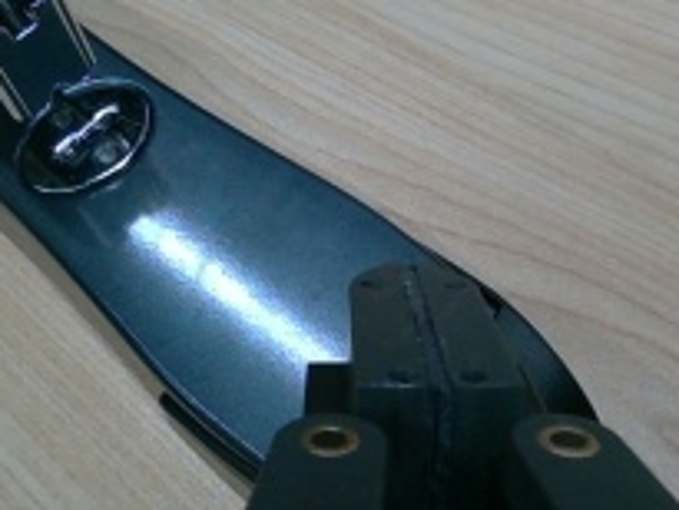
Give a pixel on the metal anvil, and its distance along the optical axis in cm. [84, 137], 14 cm
